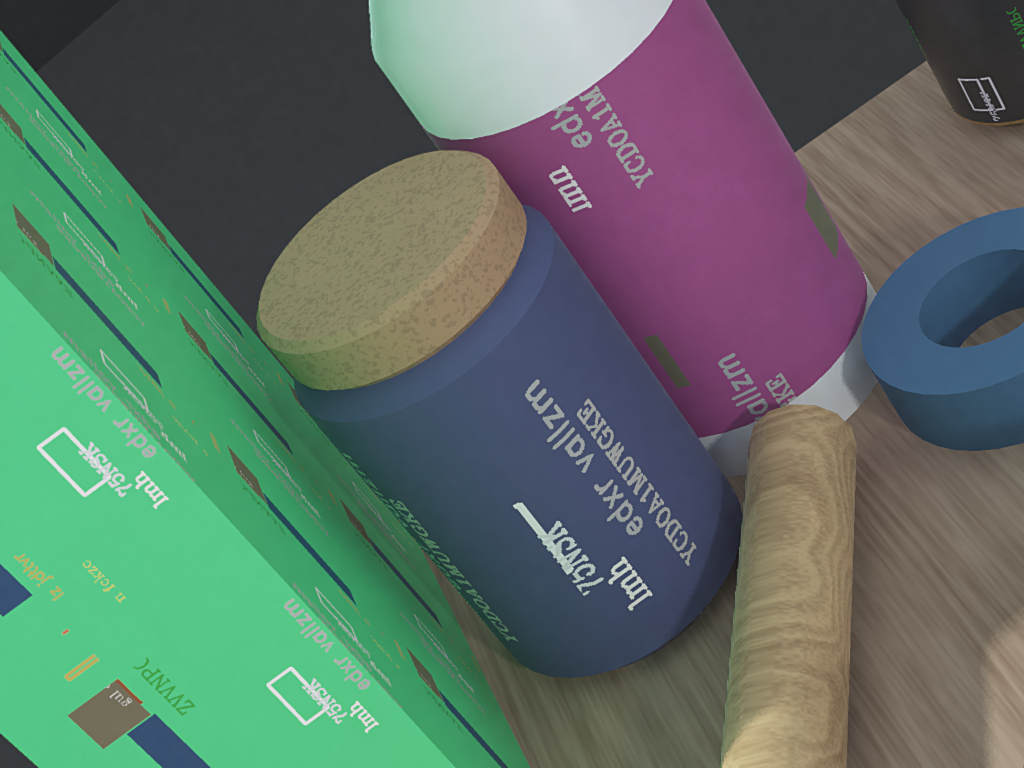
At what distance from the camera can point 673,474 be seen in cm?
43.2

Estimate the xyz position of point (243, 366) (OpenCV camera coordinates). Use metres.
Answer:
(-0.063, -0.004, 0.452)

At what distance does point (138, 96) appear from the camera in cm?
278.2

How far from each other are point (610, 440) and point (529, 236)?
0.156 feet

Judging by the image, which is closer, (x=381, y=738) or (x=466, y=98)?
(x=381, y=738)

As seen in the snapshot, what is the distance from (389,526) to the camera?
0.498 metres

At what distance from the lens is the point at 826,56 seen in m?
1.834

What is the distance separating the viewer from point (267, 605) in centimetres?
33.0

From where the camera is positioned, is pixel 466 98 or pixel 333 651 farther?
pixel 466 98

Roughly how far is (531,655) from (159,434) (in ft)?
0.517

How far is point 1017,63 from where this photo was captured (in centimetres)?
50.0

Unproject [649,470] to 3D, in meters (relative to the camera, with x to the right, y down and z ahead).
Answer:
(0.030, 0.019, 0.426)

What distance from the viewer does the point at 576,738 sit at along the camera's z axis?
44.3 centimetres

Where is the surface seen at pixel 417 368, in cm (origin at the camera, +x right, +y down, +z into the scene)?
(-1.9, -0.3, 39.6)

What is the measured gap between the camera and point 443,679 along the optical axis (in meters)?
0.414

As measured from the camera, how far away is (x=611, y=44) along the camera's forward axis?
40.9 centimetres

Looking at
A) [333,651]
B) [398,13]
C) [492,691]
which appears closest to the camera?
[333,651]

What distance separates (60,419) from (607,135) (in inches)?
6.22

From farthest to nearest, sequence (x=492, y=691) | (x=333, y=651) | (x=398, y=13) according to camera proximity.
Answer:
(x=492, y=691) → (x=398, y=13) → (x=333, y=651)

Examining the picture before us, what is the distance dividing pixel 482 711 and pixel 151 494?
0.142m

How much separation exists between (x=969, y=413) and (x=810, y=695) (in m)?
0.084

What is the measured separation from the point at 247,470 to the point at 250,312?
5.744 feet
